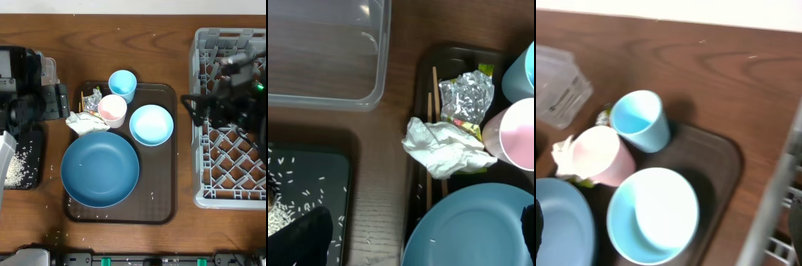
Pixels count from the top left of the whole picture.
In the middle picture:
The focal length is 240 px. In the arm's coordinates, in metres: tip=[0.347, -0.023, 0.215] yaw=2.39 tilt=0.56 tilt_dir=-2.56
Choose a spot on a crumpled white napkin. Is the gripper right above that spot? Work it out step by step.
Crumpled white napkin: pixel (444, 148)
Spot straight below the gripper: (401, 173)
Offset right in the image ≈ 0.049 m
Offset up in the image ≈ 0.033 m
Image right, in the arm's axes = (cos(yaw), sin(yaw)) = (cos(2.39), sin(2.39)) = (-0.731, 0.683)
Image up, in the arm's axes = (-sin(yaw), cos(yaw)) = (-0.683, -0.731)
Move = offset right × image right + offset up × image up = 0.049 × (-0.731, 0.683) + 0.033 × (-0.683, -0.731) = (-0.058, 0.009) m
Goal = tip + move = (0.347, -0.023) + (-0.058, 0.009) = (0.289, -0.014) m
Length of the move = √((-0.058)² + 0.009²) = 0.059 m
Lined up (within 0.02 m)? 0.059 ≥ 0.02, so no
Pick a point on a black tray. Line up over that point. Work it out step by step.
Black tray: pixel (334, 170)
Spot straight below the gripper: (401, 173)
Offset right in the image ≈ -0.085 m
Offset up in the image ≈ 0.004 m
Image right, in the arm's axes = (cos(yaw), sin(yaw)) = (cos(2.39), sin(2.39)) = (-0.731, 0.683)
Image up, in the arm's axes = (-sin(yaw), cos(yaw)) = (-0.683, -0.731)
Move = offset right × image right + offset up × image up = -0.085 × (-0.731, 0.683) + 0.004 × (-0.683, -0.731) = (0.059, -0.061) m
Goal = tip + move = (0.347, -0.023) + (0.059, -0.061) = (0.406, -0.084) m
Length of the move = √(0.059² + (-0.061)²) = 0.085 m
Lined up before the move (within 0.02 m)? 0.085 ≥ 0.02, so no
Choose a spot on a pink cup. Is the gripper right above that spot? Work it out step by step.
Pink cup: pixel (529, 134)
Spot straight below the gripper: (401, 173)
Offset right in the image ≈ 0.153 m
Offset up in the image ≈ 0.051 m
Image right, in the arm's axes = (cos(yaw), sin(yaw)) = (cos(2.39), sin(2.39)) = (-0.731, 0.683)
Image up, in the arm's axes = (-sin(yaw), cos(yaw)) = (-0.683, -0.731)
Move = offset right × image right + offset up × image up = 0.153 × (-0.731, 0.683) + 0.051 × (-0.683, -0.731) = (-0.147, 0.067) m
Goal = tip + move = (0.347, -0.023) + (-0.147, 0.067) = (0.200, 0.044) m
Length of the move = √((-0.147)² + 0.067²) = 0.162 m
Lined up (within 0.02 m)? 0.162 ≥ 0.02, so no
